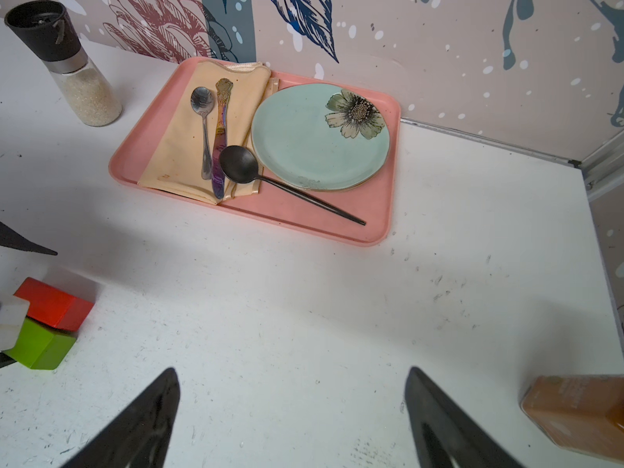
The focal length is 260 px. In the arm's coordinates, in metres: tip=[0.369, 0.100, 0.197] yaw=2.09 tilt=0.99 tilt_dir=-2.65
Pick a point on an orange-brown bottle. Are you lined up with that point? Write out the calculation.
Orange-brown bottle: at (577, 417)
Going straight down, the gripper lands at: (284, 389)
Offset right in the picture ≈ 0.228 m
Offset up in the picture ≈ -0.015 m
Picture right, in the arm's axes = (cos(yaw), sin(yaw)) = (cos(2.09), sin(2.09)) = (-0.496, 0.868)
Picture up, in the arm's axes = (-sin(yaw), cos(yaw)) = (-0.868, -0.496)
Move = offset right * picture right + offset up * picture up = 0.228 * (-0.496, 0.868) + (-0.015) * (-0.868, -0.496) = (-0.100, 0.205) m
Goal = tip + move = (0.369, 0.100) + (-0.100, 0.205) = (0.269, 0.305) m
Length of the move = sqrt((-0.100)^2 + 0.205^2) = 0.228 m
Lined up (within 0.02 m)? 0.228 >= 0.02, so no
